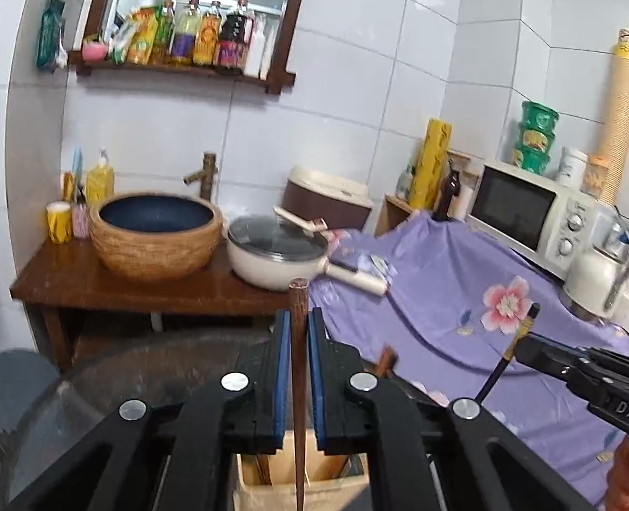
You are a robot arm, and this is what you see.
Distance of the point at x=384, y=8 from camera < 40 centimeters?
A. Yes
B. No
B. No
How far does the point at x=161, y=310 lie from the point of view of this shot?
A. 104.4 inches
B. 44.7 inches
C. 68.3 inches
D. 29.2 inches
D. 29.2 inches
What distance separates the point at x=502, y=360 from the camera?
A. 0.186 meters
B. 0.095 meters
A. 0.186 meters
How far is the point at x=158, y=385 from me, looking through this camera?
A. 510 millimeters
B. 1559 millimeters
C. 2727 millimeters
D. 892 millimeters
A. 510 millimeters
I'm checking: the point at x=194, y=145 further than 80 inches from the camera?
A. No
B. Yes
A. No
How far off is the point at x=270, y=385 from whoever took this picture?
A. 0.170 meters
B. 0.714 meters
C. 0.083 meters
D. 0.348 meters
C. 0.083 meters
